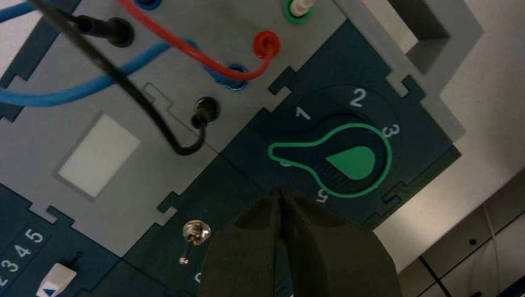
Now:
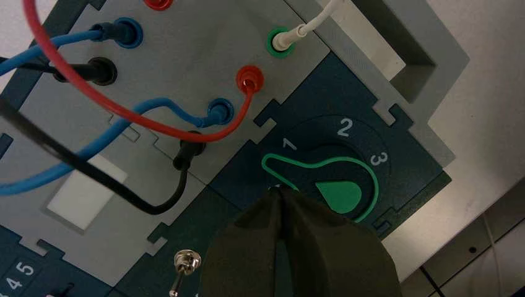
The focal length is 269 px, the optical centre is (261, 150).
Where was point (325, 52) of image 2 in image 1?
[342, 20]
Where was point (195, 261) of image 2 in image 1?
[205, 232]
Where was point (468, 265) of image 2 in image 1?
[468, 257]
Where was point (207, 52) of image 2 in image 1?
[224, 16]
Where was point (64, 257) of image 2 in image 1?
[74, 225]
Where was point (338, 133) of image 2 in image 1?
[351, 103]
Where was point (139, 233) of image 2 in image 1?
[149, 202]
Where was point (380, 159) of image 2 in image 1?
[391, 131]
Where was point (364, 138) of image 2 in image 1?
[377, 109]
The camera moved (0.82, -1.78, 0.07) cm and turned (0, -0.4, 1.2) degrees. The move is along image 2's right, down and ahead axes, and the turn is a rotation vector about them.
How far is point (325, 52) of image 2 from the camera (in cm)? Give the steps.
In image 1: (342, 20)
Lens distortion: small
With the camera's turn undone = (342, 20) rotated by (0, 0.4, -1.2) degrees = (341, 18)
Disparity in y = 18 - 52 = -34 px
Pixels from centre = 18 - 150 = -132 px
Depth = (focal length × move down - pixels from centre × move ahead) / disparity = (269 × (-1.78) - (-132) × 0.07) / (-34) = (-478.82 - (-9.24)) / (-34) = -469.58 / (-34) = 13.8 cm
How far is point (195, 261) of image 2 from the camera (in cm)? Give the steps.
In image 1: (205, 232)
Lens distortion: small
With the camera's turn undone = (205, 232) rotated by (0, 0.4, -1.2) degrees = (209, 233)
Disparity in y = 233 - 261 = -28 px
Pixels from centre = 233 - 150 = 83 px
Depth = (focal length × move down - pixels from centre × move ahead) / disparity = (269 × (-1.78) - 83 × 0.07) / (-28) = (-478.82 - 5.81) / (-28) = -484.63 / (-28) = 17.3 cm
